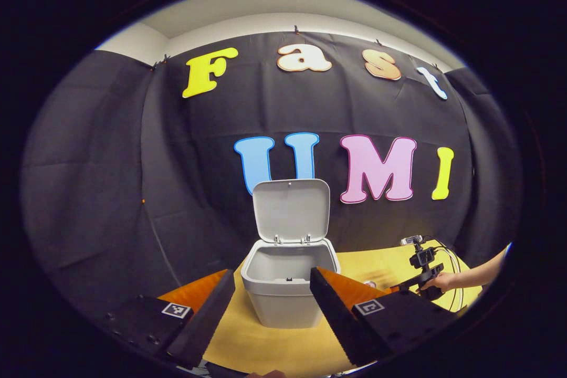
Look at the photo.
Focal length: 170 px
1. Could you estimate how far the bin lid is from the camera?
43 centimeters
2. Can I get the width of the bin lid?
20 centimeters
